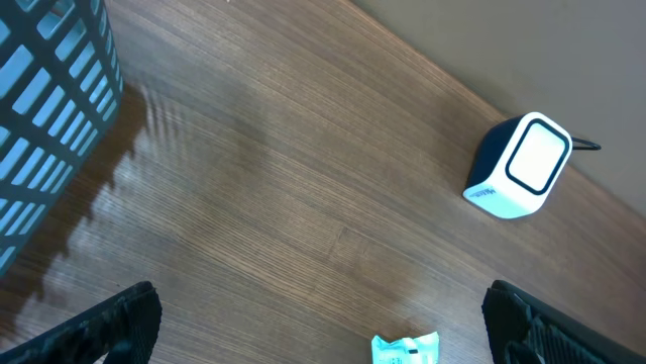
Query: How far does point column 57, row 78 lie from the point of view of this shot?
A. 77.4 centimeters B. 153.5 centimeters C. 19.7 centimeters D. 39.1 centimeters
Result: C.
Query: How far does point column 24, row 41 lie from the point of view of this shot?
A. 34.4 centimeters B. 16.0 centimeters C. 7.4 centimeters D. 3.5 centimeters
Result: B.
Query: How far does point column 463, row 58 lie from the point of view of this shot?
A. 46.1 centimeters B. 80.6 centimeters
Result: A.
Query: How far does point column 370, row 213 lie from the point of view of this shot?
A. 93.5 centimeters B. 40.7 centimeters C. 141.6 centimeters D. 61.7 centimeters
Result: B.
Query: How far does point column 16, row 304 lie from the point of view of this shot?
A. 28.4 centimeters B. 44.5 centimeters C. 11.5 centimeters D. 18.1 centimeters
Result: A.
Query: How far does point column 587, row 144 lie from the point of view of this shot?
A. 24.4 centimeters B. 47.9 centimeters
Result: B.
